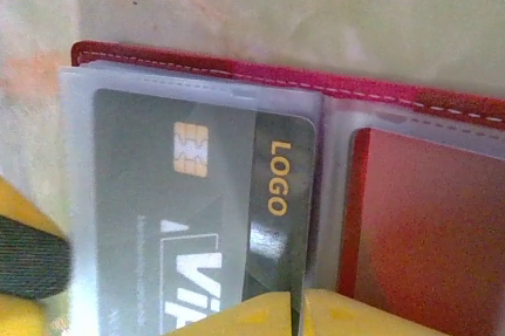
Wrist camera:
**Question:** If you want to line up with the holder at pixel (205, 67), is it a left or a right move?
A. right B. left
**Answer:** B. left

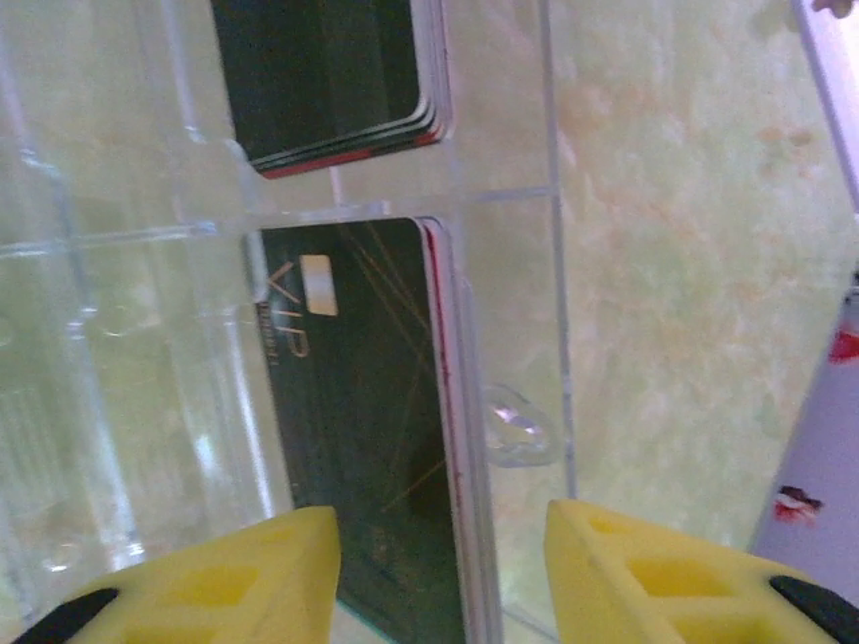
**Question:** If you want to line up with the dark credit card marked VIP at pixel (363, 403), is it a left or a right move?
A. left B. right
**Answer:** A. left

